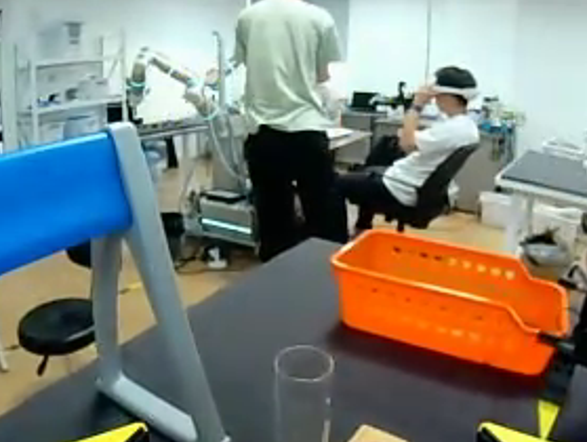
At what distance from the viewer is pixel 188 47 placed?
5.583 m

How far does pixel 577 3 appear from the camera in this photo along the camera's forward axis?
384.5 centimetres

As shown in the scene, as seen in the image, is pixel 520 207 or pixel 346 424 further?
pixel 520 207

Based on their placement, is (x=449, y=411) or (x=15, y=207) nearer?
(x=15, y=207)

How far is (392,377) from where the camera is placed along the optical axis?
452 mm

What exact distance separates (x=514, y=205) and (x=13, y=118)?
4.647 meters

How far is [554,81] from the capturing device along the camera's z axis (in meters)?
4.247

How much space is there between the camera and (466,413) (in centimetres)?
38.9

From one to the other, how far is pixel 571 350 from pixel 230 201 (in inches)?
100.86

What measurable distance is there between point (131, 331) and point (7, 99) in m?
3.566

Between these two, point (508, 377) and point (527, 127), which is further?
point (527, 127)

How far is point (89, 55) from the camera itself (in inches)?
170.31

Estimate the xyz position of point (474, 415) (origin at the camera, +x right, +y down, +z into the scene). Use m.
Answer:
(0.180, 0.190, 0.387)

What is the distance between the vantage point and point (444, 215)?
12.226ft

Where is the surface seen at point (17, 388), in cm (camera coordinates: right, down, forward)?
(-112.7, 64.4, 146.7)

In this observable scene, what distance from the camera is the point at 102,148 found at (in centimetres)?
28.4

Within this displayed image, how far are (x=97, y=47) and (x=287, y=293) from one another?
16.036 feet

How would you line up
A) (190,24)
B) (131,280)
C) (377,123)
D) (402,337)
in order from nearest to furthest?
(402,337), (131,280), (377,123), (190,24)

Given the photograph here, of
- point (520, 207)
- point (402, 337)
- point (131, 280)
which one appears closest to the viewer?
point (402, 337)

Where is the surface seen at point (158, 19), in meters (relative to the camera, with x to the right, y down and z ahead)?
(-1.694, -2.566, 5.069)

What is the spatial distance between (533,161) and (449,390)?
2.048 meters

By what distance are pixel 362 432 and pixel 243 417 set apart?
16.6 cm

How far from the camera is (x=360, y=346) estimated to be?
512 millimetres
